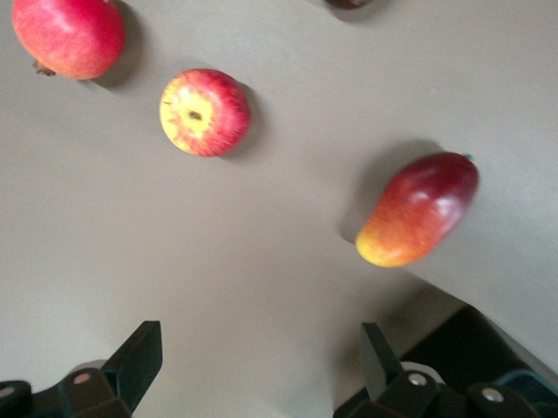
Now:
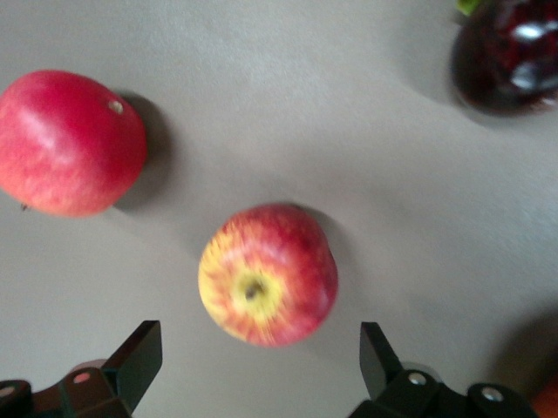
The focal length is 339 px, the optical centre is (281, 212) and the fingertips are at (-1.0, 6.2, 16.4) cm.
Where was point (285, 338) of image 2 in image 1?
[214, 144]
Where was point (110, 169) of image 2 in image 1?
[101, 37]
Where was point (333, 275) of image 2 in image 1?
[246, 108]
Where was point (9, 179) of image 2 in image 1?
[34, 38]
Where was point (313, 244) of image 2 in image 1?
[230, 85]
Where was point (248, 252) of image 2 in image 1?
[191, 88]
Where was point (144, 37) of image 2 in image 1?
out of view
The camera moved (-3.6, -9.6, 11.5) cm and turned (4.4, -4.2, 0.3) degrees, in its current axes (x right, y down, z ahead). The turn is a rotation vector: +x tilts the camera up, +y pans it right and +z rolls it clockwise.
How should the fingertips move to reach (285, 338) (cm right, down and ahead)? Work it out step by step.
Match in image 1: (214, 144)
Lens distortion: small
With the camera's turn undone = (214, 144) rotated by (-4.4, 4.2, -0.3) degrees = (240, 172)
Parallax in y = 172 - 338 = -166 px
Pixels from centre = 172 - 212 = -40 px
Depth = (focal length * move down - pixels from centre * move ahead) / parallax = (339 * (-9.6) - (-40) * 11.5) / (-166) = (-3254.4 - (-460)) / (-166) = -2794.4 / (-166) = 16.8 cm
Right of the camera = (x - centre x) * depth / focal length = (285 - 281) * 16.8 / 339 = 0.2 cm
Down from the camera = (y - centre y) * depth / focal length = (338 - 212) * 16.8 / 339 = 6.2 cm
Offset = (right, down, depth) - fingertips = (0.2, 6.2, 16.8) - (-1.0, 6.2, 16.4) = (1.2, 0.0, 0.4) cm
Between the fingers? yes
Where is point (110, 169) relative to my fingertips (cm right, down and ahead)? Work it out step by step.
Match in image 1: (101, 37)
Lens distortion: small
With the camera's turn undone = (101, 37) rotated by (-4.4, 4.2, -0.3) degrees = (136, 75)
Parallax in y = 75 - 169 = -94 px
Pixels from centre = 75 - 212 = -137 px
Depth = (focal length * move down - pixels from centre * move ahead) / parallax = (339 * (-9.6) - (-137) * 11.5) / (-94) = (-3254.4 - (-1575.5)) / (-94) = -1678.9 / (-94) = 17.9 cm
Right of the camera = (x - centre x) * depth / focal length = (110 - 281) * 17.9 / 339 = -9.0 cm
Down from the camera = (y - centre y) * depth / focal length = (169 - 212) * 17.9 / 339 = -2.3 cm
Offset = (right, down, depth) - fingertips = (-9.0, -2.3, 17.9) - (-1.0, 6.2, 16.4) = (-8.0, -8.5, 1.5) cm
Between the fingers? no
